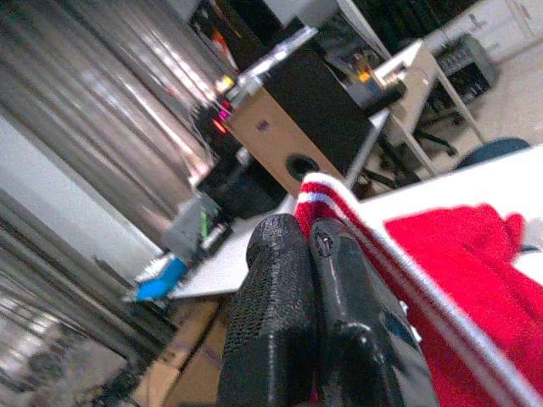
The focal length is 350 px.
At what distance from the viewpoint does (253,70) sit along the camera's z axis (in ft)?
3.032

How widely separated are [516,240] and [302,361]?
0.336 meters

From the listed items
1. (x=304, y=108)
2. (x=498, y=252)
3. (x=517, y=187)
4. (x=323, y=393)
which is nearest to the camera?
(x=323, y=393)

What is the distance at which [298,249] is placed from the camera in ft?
0.240

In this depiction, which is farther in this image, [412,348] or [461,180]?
[461,180]

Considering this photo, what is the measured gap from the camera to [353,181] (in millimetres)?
909

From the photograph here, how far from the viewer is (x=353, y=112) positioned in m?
1.024

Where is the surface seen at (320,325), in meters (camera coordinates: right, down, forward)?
(0.008, 0.021, 0.059)

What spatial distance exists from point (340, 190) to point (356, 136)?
95.1 cm

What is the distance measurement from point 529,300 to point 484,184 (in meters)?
0.389

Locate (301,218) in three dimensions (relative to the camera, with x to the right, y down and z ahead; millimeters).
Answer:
(7, 4, 97)

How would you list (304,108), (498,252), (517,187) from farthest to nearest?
(304,108)
(517,187)
(498,252)

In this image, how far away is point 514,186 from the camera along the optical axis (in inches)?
19.19

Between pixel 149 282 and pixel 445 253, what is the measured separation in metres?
1.302

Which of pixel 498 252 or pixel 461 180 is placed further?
pixel 461 180

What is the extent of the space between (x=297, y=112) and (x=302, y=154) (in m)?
0.119

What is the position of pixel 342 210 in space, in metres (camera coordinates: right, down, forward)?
(0.019, 0.002, 0.098)

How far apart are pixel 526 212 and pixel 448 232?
14.1 centimetres

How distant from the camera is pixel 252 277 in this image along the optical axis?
0.069 metres

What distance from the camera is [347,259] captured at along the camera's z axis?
69mm

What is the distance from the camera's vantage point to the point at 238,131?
1023 millimetres

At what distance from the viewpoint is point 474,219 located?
0.329 metres

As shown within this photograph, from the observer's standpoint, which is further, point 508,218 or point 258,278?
point 508,218
